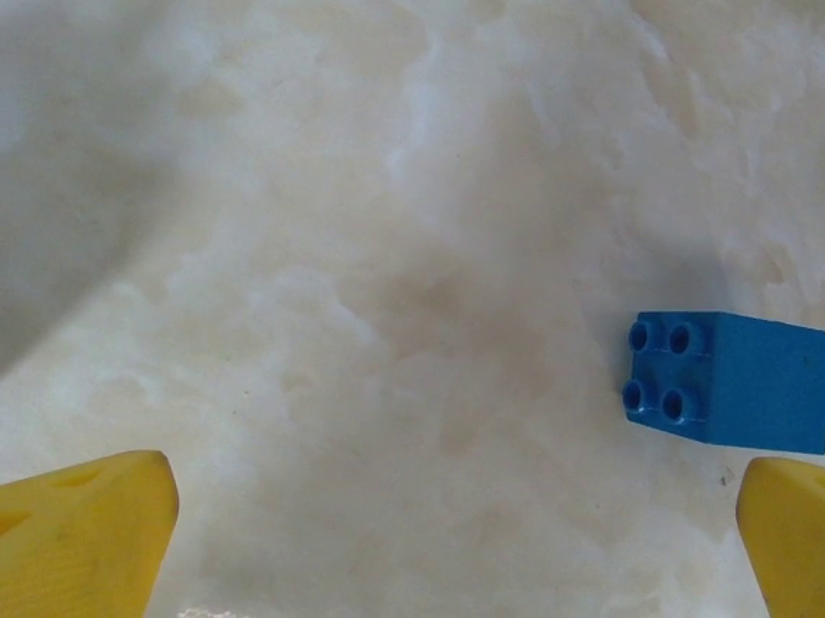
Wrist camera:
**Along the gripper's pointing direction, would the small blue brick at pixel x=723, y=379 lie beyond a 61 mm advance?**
No.

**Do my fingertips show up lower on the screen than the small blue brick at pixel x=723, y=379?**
Yes.

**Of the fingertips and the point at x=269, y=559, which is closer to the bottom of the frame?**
The point at x=269, y=559.

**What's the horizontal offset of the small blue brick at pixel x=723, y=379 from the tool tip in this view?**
Right 0.06 m.

